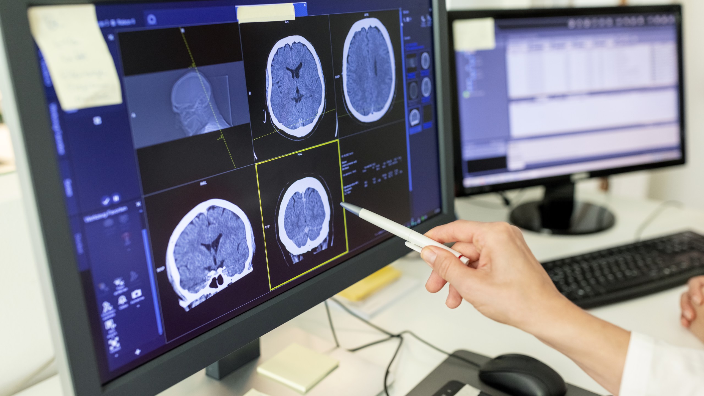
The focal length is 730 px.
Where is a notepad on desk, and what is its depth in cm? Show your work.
Location: (298, 367)
Endpoints: (257, 368), (336, 366)
Size in pixels = sqrt((336 - 257)^2 + (368 - 366)^2) = 79 px
Actual size: about 8.9 cm
Distance from the camera = focal length * actual size / size in pixels = 730 * 8.9 / 79 = 82.2 cm
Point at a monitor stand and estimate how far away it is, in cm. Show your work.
Location: (562, 213)
Endpoints: (512, 211), (614, 216)
Size in pixels = sqrt((614 - 512)^2 + (216 - 211)^2) = 102 px
Actual size: about 17.9 cm
Distance from the camera = focal length * actual size / size in pixels = 730 * 17.9 / 102 = 128.1 cm
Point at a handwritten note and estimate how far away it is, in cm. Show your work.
Location: (75, 55)
Endpoints: (50, 5), (101, 104)
Size in pixels = sqrt((101 - 50)^2 + (104 - 5)^2) = 111 px
Actual size: about 8.4 cm
Distance from the camera = focal length * actual size / size in pixels = 730 * 8.4 / 111 = 55.2 cm
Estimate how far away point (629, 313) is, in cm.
95.5
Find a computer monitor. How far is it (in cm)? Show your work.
Location: (564, 102)
Endpoints: (455, 140), (681, 64)
Size in pixels = sqrt((681 - 455)^2 + (140 - 64)^2) = 238 px
Actual size: about 39.3 cm
Distance from the camera = focal length * actual size / size in pixels = 730 * 39.3 / 238 = 120.5 cm
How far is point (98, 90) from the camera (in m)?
0.56
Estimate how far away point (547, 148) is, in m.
1.21
